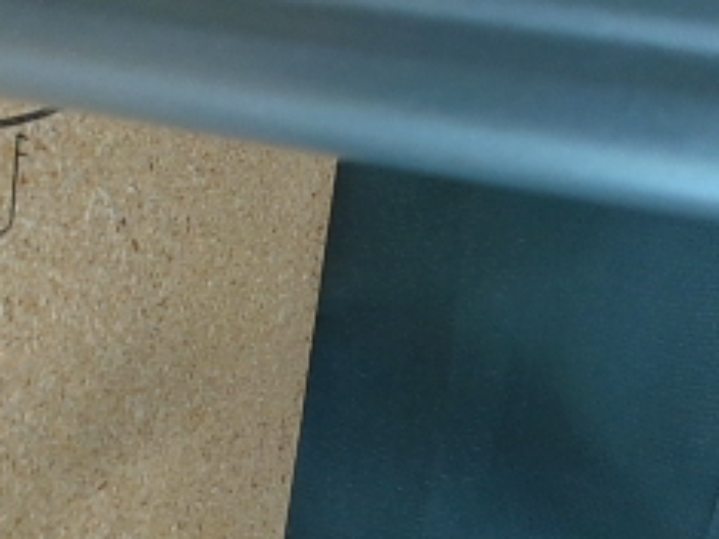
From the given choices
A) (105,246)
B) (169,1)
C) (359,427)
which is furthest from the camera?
(359,427)

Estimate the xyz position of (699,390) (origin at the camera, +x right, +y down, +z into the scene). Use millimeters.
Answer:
(145, 52, 396)

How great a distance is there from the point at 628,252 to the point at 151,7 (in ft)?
1.167

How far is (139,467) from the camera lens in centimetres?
30.0

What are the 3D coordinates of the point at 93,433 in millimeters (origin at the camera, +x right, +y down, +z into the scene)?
(-74, 46, 269)

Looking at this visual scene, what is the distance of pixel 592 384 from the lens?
411 millimetres

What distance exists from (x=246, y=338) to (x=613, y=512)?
0.619 feet

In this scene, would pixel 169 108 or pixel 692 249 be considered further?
pixel 692 249

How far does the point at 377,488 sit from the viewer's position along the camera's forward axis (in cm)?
45.5

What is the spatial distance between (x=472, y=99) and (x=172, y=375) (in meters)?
0.264

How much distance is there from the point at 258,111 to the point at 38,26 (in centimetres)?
1.6

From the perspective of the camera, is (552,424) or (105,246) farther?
(552,424)

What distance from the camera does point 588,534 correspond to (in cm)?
42.8

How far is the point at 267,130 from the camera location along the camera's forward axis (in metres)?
0.062

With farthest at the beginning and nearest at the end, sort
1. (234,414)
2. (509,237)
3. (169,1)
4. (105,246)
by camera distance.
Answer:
(509,237), (234,414), (105,246), (169,1)

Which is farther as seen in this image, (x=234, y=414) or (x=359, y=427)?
(x=359, y=427)

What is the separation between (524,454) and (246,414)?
13.4 cm

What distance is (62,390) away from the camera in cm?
24.9

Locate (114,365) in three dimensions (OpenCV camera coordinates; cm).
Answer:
(-7.0, 2.7, 27.2)

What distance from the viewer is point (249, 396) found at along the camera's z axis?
1.246ft

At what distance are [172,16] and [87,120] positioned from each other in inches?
7.23

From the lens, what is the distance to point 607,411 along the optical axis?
0.412m

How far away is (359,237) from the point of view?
16.90 inches
